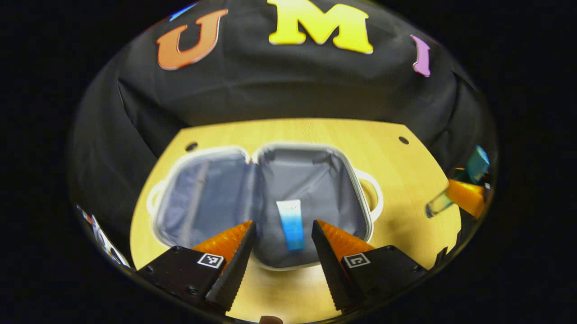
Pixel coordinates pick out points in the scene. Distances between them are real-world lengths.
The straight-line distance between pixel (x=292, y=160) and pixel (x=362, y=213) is 22 centimetres.
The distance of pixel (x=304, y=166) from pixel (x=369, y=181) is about 17 centimetres.
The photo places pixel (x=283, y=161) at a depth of 37 centimetres.
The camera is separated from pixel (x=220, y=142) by 47 centimetres.
